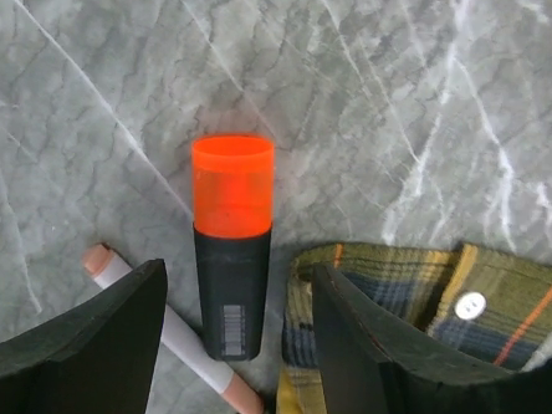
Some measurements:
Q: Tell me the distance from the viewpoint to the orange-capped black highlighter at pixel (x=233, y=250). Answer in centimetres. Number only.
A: 16.7
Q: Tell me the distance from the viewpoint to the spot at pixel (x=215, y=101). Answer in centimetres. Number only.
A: 15.5
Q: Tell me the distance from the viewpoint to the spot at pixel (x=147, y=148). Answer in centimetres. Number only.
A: 16.3
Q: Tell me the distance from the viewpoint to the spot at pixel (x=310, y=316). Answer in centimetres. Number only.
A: 18.2
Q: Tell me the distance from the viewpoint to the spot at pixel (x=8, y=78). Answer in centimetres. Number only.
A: 14.6
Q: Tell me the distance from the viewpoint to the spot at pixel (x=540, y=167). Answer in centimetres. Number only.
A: 17.8
